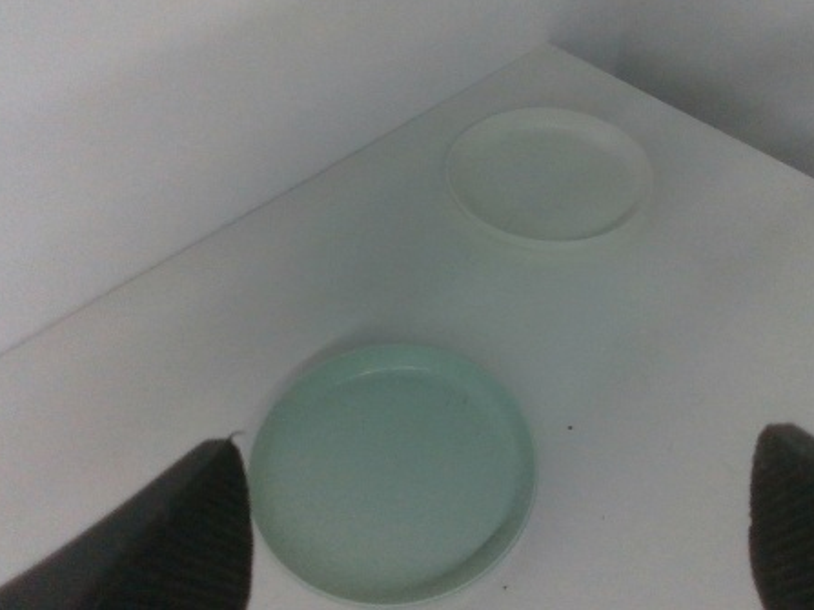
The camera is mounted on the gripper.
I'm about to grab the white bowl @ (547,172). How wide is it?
188 mm
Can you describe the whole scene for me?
The view looks down at a white surface enclosed by pale walls, in dim light. A pale green dish is near the camera and a whitish one is farther back toward the corner. Dark, blurry gripper fingers show at the lower left and right, and a few small dark specks are on the surface.
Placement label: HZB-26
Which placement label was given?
HZB-26
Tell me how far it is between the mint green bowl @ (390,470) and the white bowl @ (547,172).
334 mm
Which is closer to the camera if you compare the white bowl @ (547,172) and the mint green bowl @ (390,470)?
the mint green bowl
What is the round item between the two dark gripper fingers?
A shallow green plate or dish
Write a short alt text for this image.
Two empty round dishes sit apart on a plain white surface, with dark gripper fingers at the edges.
